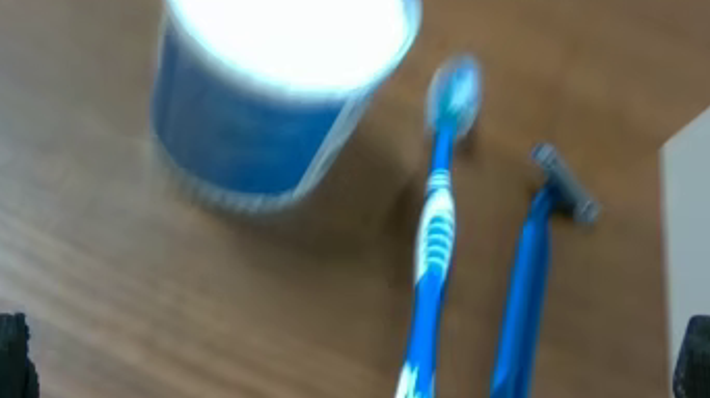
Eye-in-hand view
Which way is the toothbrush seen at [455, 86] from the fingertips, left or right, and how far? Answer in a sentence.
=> Lining my fingers up with the toothbrush seen at [455, 86] takes a sideways move of 0.042 m to the right.
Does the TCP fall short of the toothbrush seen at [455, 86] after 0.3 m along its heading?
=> No.
